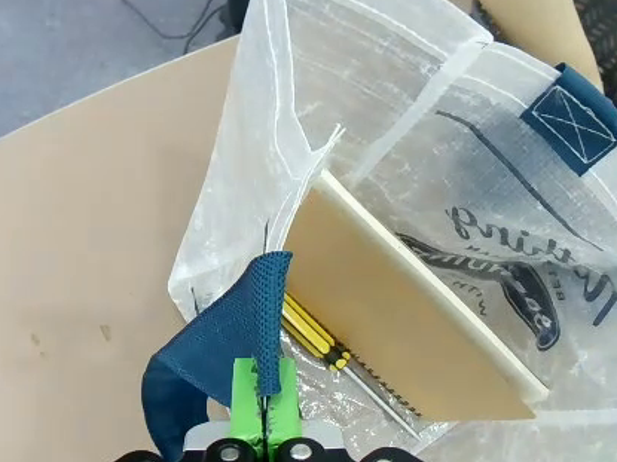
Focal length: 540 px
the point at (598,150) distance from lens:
20.4 cm
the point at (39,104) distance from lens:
125.5 cm
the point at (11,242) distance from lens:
39.8 cm
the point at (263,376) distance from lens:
13.2 cm
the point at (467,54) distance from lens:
19.5 cm
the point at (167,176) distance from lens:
43.8 cm
